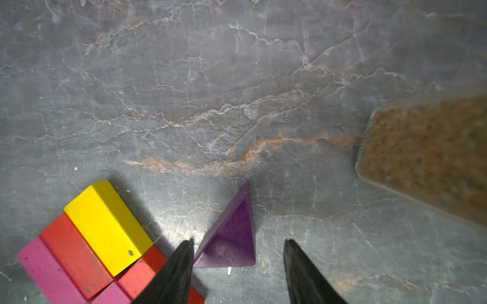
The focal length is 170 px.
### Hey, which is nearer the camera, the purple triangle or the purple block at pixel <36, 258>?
the purple triangle

